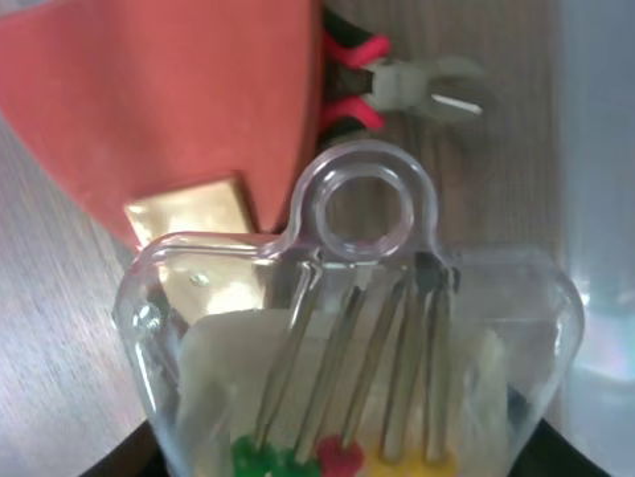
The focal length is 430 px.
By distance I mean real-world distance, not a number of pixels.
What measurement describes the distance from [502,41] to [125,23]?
10.4cm

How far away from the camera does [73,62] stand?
0.112 metres

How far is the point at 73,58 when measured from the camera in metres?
0.112

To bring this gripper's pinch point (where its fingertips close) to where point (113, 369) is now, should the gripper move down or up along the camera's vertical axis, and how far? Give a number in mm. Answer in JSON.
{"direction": "down", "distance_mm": 21}

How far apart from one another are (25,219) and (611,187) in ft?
0.683

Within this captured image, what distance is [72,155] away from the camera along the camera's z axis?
0.395ft

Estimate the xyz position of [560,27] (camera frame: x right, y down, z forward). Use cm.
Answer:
(7.1, -6.1, 12.1)

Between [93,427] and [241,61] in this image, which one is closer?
[241,61]

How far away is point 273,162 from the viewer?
0.382ft

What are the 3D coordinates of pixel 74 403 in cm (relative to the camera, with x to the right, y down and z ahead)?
(-10.8, 7.4, 19.4)

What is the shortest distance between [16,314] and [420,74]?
0.184 m

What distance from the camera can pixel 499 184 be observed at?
138 mm

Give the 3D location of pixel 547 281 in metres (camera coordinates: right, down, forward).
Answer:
(0.080, 0.015, 0.145)

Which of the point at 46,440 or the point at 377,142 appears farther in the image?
the point at 46,440

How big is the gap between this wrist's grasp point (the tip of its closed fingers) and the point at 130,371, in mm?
123

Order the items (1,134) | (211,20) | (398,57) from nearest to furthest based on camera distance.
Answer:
(211,20) < (398,57) < (1,134)

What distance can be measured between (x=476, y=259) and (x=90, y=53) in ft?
0.426

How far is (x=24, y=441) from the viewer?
0.678 ft

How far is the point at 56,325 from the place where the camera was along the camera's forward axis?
0.181 metres

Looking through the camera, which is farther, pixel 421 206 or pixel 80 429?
pixel 80 429

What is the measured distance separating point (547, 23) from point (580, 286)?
8.7 centimetres

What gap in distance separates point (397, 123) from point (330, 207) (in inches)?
1.35

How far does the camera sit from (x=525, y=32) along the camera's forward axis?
0.401ft

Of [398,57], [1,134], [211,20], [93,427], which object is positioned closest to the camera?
[211,20]

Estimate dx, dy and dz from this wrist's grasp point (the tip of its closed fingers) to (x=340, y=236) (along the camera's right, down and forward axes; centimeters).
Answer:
(0.5, -3.5, 5.0)

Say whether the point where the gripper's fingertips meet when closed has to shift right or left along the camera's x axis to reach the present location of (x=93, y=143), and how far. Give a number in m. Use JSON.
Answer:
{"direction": "left", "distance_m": 0.064}

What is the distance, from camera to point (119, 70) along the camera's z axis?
0.112 m
